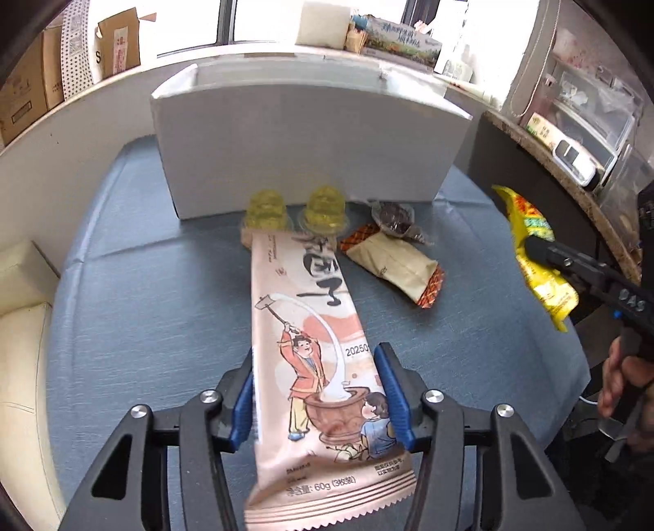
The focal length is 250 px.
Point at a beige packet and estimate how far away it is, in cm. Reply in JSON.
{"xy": [393, 260], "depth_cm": 18.7}
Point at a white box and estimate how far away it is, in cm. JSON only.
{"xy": [241, 124], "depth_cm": 14.9}
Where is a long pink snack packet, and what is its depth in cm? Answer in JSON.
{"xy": [332, 461], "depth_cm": 7.2}
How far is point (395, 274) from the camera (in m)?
0.184
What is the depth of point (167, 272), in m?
0.171
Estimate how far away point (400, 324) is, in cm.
17.8
